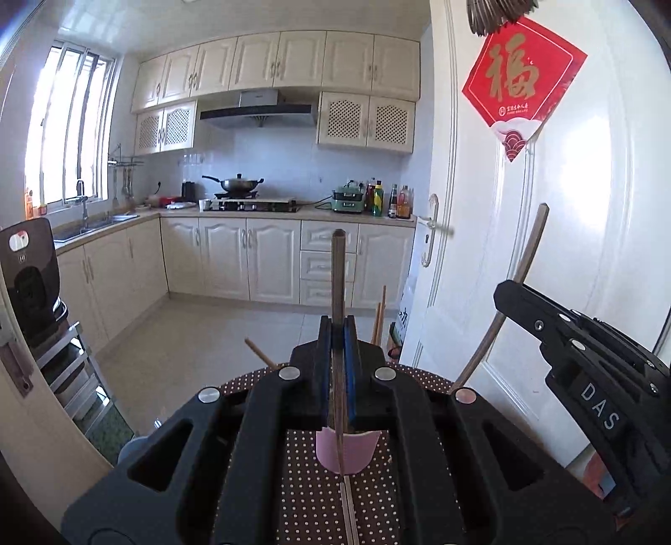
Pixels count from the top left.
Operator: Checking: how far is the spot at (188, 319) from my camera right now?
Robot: 1.64 m.
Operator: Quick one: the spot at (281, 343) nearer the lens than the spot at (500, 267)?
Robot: No.
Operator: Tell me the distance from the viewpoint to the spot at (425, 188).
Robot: 1.58 m.
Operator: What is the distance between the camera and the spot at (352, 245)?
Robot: 1.77 m.
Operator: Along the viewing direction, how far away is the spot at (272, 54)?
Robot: 1.44 m.
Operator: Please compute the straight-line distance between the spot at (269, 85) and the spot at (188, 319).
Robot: 1.81 m.
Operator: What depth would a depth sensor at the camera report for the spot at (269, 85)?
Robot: 1.53 m.
